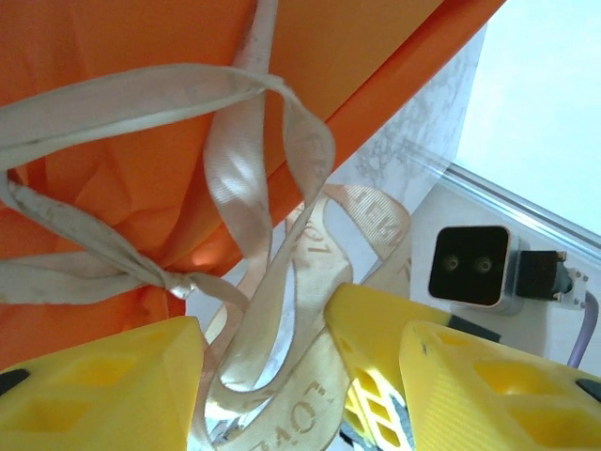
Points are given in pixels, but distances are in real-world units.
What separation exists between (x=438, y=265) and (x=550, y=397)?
0.148 meters

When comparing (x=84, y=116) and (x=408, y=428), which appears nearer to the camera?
(x=84, y=116)

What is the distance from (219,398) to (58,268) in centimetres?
6.3

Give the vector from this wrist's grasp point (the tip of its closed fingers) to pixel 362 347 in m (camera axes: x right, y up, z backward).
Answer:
(0.019, -0.009, -0.021)

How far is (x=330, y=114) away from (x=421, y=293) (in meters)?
0.643

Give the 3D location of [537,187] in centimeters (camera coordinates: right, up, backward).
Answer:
(42.0, 6.4, -64.2)

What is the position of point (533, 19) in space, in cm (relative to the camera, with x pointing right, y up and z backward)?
(27.0, 23.5, -41.8)

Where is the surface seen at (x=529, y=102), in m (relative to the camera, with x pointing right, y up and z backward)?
(0.324, 0.171, -0.513)

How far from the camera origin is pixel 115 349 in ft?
0.241

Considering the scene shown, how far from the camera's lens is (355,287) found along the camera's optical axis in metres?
0.128

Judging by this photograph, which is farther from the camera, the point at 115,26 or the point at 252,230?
the point at 252,230

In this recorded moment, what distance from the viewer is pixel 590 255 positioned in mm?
641

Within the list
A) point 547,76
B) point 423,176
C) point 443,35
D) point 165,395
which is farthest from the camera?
point 423,176

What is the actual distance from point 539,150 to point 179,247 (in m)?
0.626

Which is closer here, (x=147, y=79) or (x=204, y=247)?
(x=147, y=79)

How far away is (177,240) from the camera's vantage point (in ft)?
0.401

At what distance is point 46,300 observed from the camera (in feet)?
0.338

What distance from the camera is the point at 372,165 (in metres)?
0.422

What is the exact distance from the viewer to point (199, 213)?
0.121 m

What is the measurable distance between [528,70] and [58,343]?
22.47 inches

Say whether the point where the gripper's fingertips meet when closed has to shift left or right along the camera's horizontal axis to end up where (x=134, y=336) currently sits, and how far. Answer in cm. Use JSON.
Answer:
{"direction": "left", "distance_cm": 3.6}

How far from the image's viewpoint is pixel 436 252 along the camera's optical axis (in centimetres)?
20.6

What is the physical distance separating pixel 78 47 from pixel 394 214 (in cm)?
11.0

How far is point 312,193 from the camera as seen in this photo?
120 millimetres

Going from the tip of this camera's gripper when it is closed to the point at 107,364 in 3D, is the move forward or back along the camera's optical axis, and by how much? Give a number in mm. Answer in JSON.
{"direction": "back", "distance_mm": 23}

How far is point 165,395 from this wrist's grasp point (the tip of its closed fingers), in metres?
0.036

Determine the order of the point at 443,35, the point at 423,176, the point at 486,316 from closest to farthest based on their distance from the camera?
1. the point at 443,35
2. the point at 486,316
3. the point at 423,176
